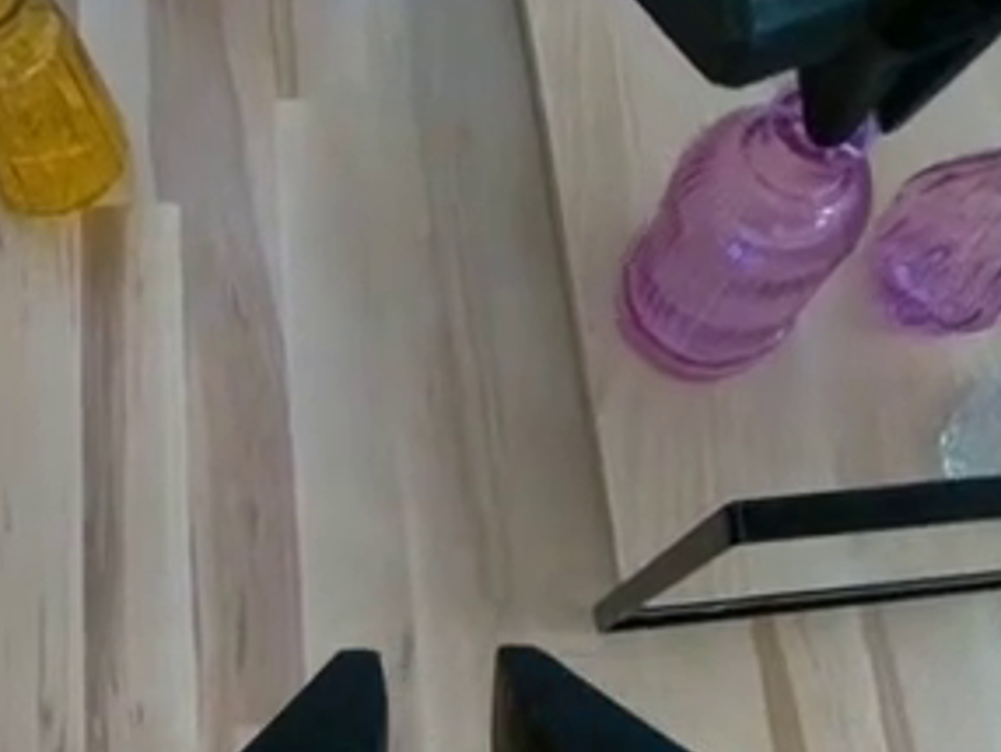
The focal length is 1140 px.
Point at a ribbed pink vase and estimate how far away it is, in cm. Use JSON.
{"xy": [750, 236], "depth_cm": 34.3}
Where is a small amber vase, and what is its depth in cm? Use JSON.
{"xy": [26, 96], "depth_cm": 43.3}
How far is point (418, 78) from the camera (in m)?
0.52
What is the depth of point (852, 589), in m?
0.44
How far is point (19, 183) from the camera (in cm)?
47.7
